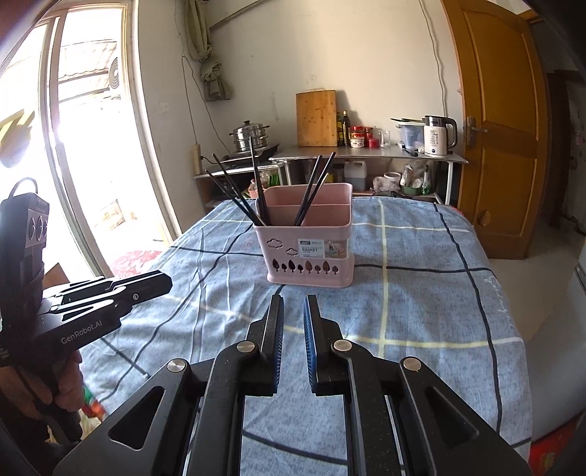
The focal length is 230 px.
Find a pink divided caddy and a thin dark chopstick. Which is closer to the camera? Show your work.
Pink divided caddy: at (312, 253), depth ≈ 33.7 cm
Thin dark chopstick: at (312, 199), depth ≈ 28.8 cm
Depths: 28.8 < 33.7
Closer to the camera: thin dark chopstick
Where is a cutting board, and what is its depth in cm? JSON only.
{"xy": [316, 106], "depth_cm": 142.1}
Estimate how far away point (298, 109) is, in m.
1.482
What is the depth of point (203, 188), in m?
1.651
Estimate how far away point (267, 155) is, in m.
1.504
